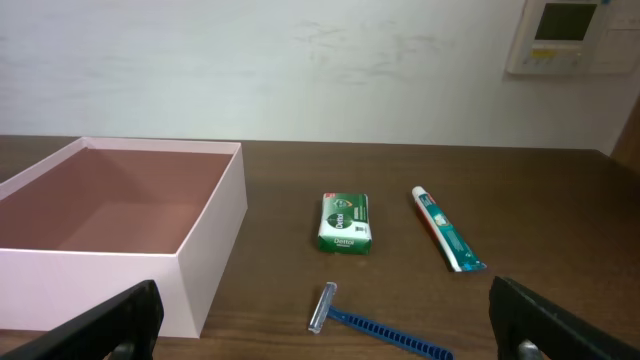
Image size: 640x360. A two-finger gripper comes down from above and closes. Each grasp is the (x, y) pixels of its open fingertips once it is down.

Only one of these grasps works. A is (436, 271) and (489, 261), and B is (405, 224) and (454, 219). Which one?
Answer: B

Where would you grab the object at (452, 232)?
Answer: [[409, 229], [454, 221]]

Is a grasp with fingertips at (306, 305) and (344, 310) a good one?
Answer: Yes

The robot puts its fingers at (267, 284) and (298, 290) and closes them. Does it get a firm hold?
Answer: No

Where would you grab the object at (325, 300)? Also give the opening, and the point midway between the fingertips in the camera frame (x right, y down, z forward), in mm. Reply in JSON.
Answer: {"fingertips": [[306, 306], [340, 318]], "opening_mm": 32, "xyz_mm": [5, 117, 283]}

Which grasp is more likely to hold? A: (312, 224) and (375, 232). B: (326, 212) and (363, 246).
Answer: A

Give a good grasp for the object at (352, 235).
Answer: [[312, 226], [375, 230]]

